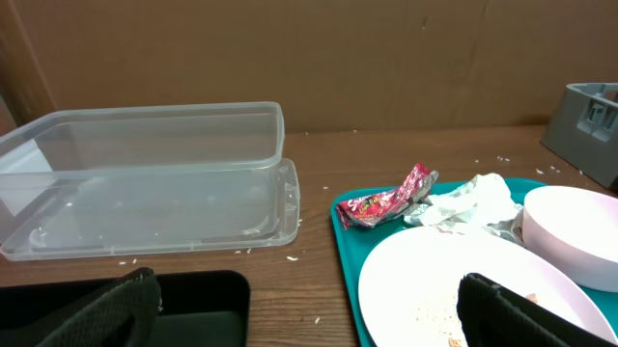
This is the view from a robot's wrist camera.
Hey, which is nearer the camera, pixel x=162, y=134 or pixel x=310, y=41? Answer in a sentence.

Looking at pixel x=162, y=134 and pixel x=310, y=41, the camera sits closer to pixel x=162, y=134.

Give me the depth of pixel x=445, y=176. Answer in a sentence.

The z-distance from the camera to pixel x=445, y=176 is 47.0 centimeters.

Between pixel x=258, y=104 and pixel x=499, y=253, which is nearer the lens? Answer in a sentence.

Comparing how far pixel x=499, y=253 and pixel x=258, y=104 are from the camera, the nearer is pixel x=499, y=253.

Camera distance of pixel x=234, y=64? Answer in a sentence.

Pixel x=234, y=64 has a depth from the camera of 54.6 centimeters.

Compute the depth of pixel x=437, y=78 in camera coordinates. Answer in a sentence.

As far as I can tell, pixel x=437, y=78 is 57.8 centimeters from the camera.

I need the actual distance from pixel x=437, y=78 to pixel x=310, y=41, not the on-screen one. Answer in a sentence.

The straight-line distance between pixel x=437, y=78 and pixel x=310, y=41 is 24.5 centimeters.

Judging from the image, how far is pixel x=162, y=134 from pixel x=445, y=176? Answer in a sentence.

As the crow flies, pixel x=162, y=134 to pixel x=445, y=176 is 41.7 centimeters.

